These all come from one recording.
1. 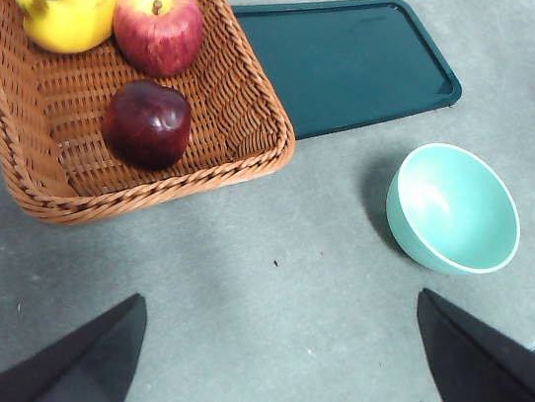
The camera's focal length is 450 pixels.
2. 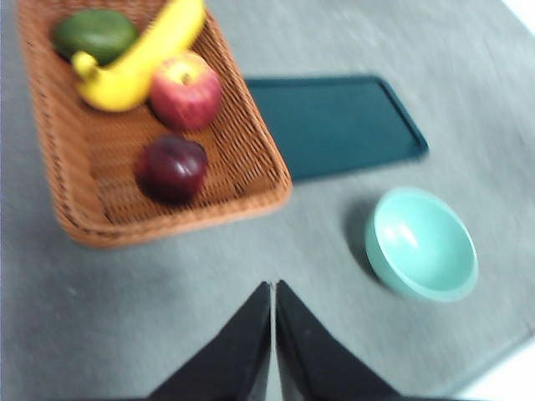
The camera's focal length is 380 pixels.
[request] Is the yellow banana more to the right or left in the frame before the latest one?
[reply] left
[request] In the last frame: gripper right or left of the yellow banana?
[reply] right
